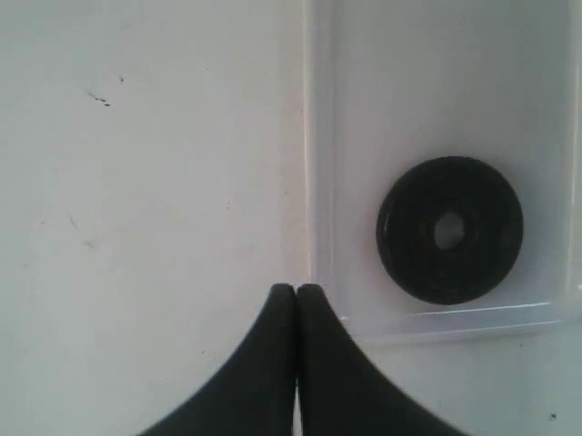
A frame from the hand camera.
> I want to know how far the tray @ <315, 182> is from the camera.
I'd estimate 27.5 cm.
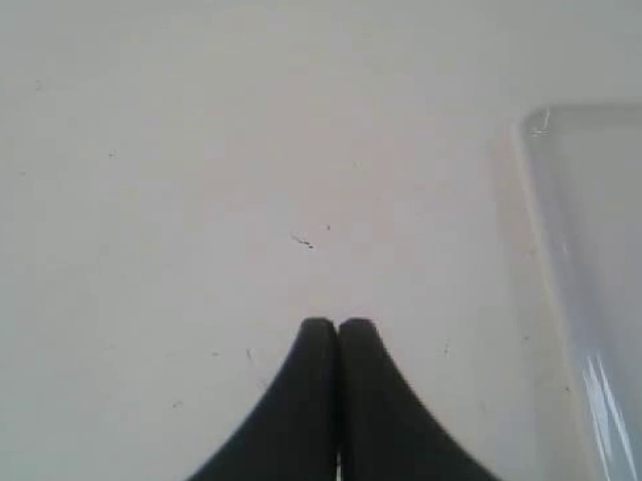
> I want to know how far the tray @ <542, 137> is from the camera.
I'd estimate 37.0 cm.
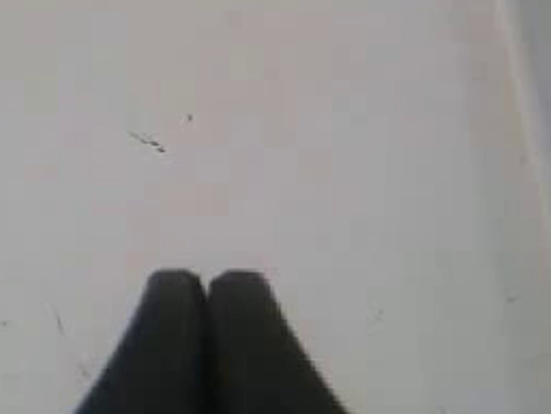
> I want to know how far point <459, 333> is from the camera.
I'd estimate 27.0 cm.
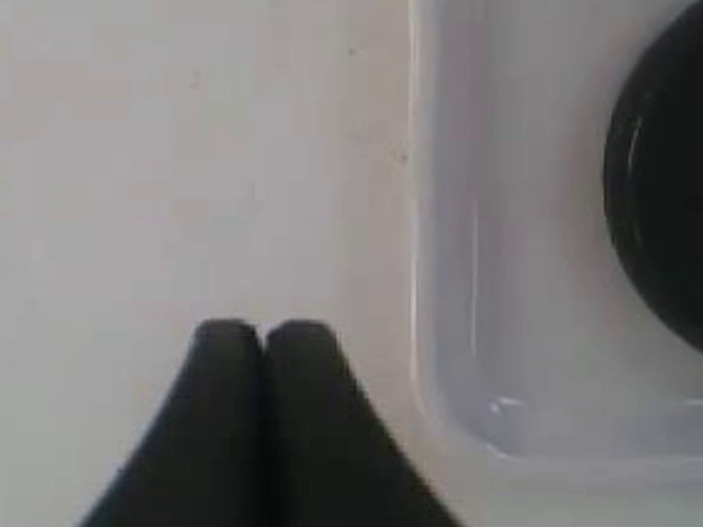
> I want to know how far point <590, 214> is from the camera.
I'd estimate 28.4 cm.
